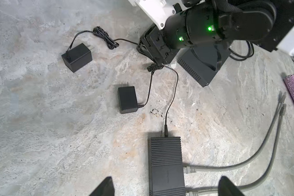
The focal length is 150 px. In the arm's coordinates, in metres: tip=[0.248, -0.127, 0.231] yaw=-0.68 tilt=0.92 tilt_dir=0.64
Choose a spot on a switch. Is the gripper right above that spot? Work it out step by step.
Switch: pixel (167, 179)
Going straight down, the gripper lands at: (128, 173)
Error right in the picture ≈ 0.069 m
Error up in the picture ≈ -0.011 m
Picture right, in the arm's axes = (cos(yaw), sin(yaw)) = (cos(-0.68), sin(-0.68)) = (0.778, -0.629)
Picture up, in the arm's axes = (-sin(yaw), cos(yaw)) = (0.629, 0.778)
Move = error right · picture right + error up · picture up = 0.069 · (0.778, -0.629) + (-0.011) · (0.629, 0.778) = (0.047, -0.052) m
New position = tip + move = (0.248, -0.127) + (0.047, -0.052) = (0.295, -0.179) m
Distance to move = √(0.047² + (-0.052)²) = 0.070 m
Lined up (within 0.02 m)? 0.070 ≥ 0.02, so no
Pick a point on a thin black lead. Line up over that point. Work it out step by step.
Thin black lead: pixel (166, 129)
Going straight down, the gripper lands at: (128, 173)
Error right in the picture ≈ 0.071 m
Error up in the picture ≈ 0.081 m
Picture right, in the arm's axes = (cos(yaw), sin(yaw)) = (cos(-0.68), sin(-0.68)) = (0.778, -0.629)
Picture up, in the arm's axes = (-sin(yaw), cos(yaw)) = (0.629, 0.778)
Move = error right · picture right + error up · picture up = 0.071 · (0.778, -0.629) + 0.081 · (0.629, 0.778) = (0.106, 0.018) m
New position = tip + move = (0.248, -0.127) + (0.106, 0.018) = (0.354, -0.109) m
Distance to move = √(0.106² + 0.018²) = 0.108 m
Lined up to begin with (within 0.02 m)? 0.108 ≥ 0.02, so no
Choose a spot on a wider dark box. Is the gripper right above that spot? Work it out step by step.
Wider dark box: pixel (202, 63)
Going straight down, the gripper lands at: (128, 173)
Error right in the picture ≈ 0.177 m
Error up in the picture ≈ 0.255 m
Picture right, in the arm's axes = (cos(yaw), sin(yaw)) = (cos(-0.68), sin(-0.68)) = (0.778, -0.629)
Picture up, in the arm's axes = (-sin(yaw), cos(yaw)) = (0.629, 0.778)
Move = error right · picture right + error up · picture up = 0.177 · (0.778, -0.629) + 0.255 · (0.629, 0.778) = (0.298, 0.087) m
New position = tip + move = (0.248, -0.127) + (0.298, 0.087) = (0.546, -0.040) m
Distance to move = √(0.298² + 0.087²) = 0.310 m
Lined up (within 0.02 m)? 0.310 ≥ 0.02, so no
